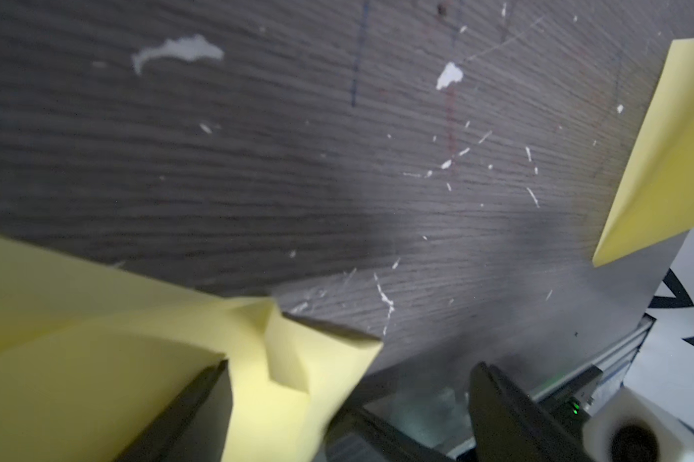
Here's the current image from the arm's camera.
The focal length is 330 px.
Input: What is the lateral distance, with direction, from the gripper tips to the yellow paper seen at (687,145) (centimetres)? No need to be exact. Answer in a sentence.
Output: The lateral move that lines the hand up with the yellow paper seen at (687,145) is 25 cm right.
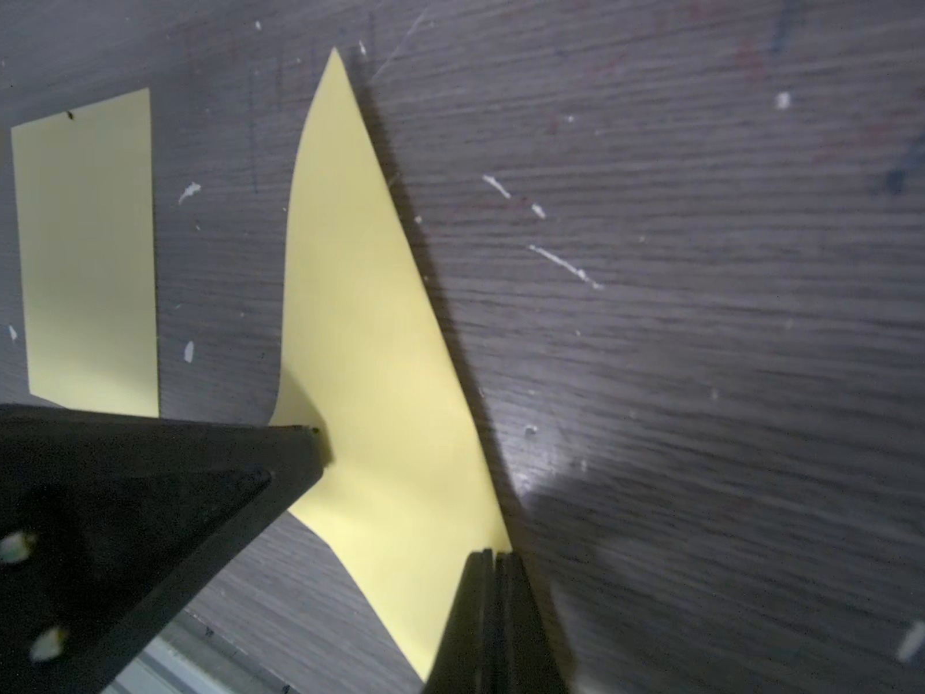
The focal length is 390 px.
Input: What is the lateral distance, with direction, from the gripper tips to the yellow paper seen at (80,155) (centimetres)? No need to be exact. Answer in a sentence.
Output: The lateral move that lines the hand up with the yellow paper seen at (80,155) is 21 cm left.
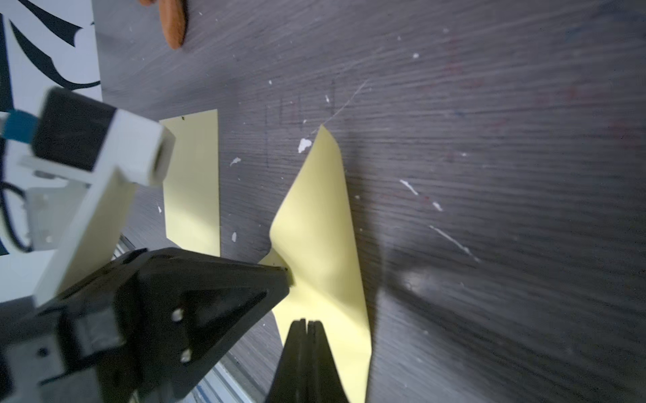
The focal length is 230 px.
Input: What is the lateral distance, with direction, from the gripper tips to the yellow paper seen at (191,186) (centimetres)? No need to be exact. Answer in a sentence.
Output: The lateral move that lines the hand up with the yellow paper seen at (191,186) is 13 cm left.
